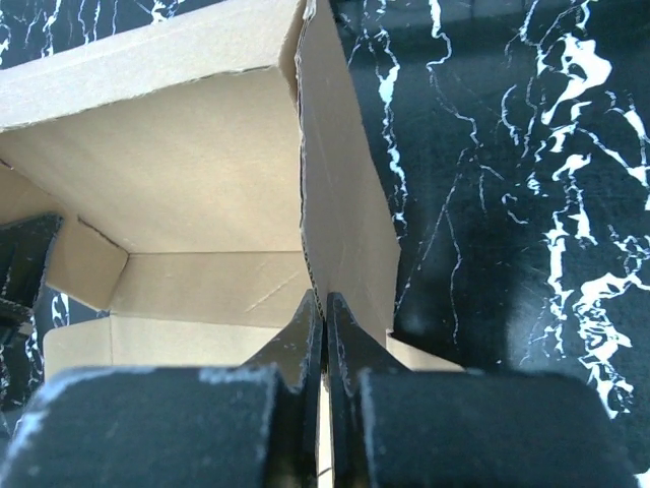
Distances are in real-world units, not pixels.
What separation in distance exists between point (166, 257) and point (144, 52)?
0.641ft

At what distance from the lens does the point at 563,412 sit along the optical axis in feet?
0.10

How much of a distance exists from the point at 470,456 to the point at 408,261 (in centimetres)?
25.4

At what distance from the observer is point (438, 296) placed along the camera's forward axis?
0.889 feet

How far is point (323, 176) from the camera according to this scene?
0.463 ft

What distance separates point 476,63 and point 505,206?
0.10 meters

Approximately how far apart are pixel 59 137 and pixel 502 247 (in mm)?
274

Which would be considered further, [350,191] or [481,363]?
[481,363]

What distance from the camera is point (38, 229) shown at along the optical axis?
279 millimetres

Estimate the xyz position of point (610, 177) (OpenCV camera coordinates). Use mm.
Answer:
(171, -43, 238)

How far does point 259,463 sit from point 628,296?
10.58 inches

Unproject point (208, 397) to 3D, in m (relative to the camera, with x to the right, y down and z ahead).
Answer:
(-0.010, 0.012, 0.032)

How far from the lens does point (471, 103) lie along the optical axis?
27.1 cm

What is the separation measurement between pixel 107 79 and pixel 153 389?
0.673ft

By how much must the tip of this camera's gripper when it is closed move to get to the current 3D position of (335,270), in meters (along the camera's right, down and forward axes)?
(0.004, -0.011, 0.004)

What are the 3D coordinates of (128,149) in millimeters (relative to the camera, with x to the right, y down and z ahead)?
(-112, -55, 221)

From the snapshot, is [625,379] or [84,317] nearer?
[625,379]

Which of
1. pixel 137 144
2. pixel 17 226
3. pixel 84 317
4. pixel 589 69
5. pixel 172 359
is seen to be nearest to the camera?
pixel 137 144

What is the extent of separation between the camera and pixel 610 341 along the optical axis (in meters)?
0.23

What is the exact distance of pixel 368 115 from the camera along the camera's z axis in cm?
29.8

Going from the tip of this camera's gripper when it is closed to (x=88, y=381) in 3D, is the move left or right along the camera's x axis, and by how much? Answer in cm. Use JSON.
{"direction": "left", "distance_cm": 1.9}

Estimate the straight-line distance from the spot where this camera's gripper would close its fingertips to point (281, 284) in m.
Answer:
0.16

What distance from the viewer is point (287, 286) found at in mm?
301

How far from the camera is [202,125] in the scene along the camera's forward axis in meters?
0.19

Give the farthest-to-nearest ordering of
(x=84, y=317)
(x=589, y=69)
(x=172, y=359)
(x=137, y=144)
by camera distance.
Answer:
(x=84, y=317) > (x=172, y=359) > (x=589, y=69) > (x=137, y=144)

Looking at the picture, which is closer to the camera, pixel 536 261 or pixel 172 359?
pixel 536 261

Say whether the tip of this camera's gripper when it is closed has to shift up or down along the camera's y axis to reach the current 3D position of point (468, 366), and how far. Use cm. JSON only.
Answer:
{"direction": "down", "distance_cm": 5.8}
